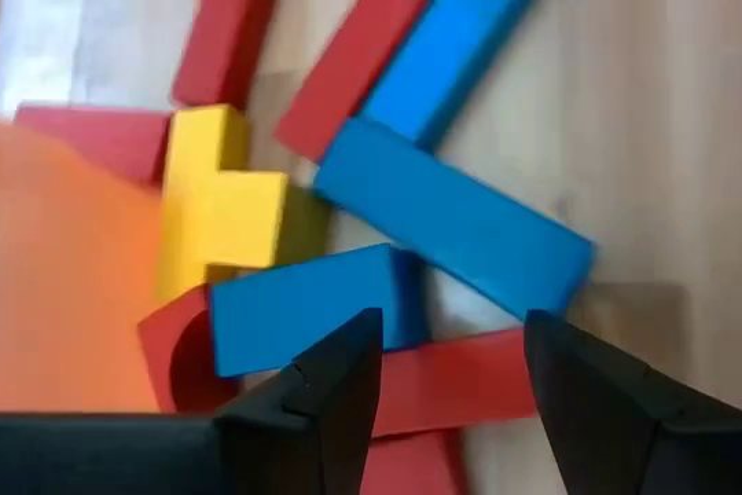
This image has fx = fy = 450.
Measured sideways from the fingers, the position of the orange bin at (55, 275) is 12 cm left.
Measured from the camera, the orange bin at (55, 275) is 13 cm away.
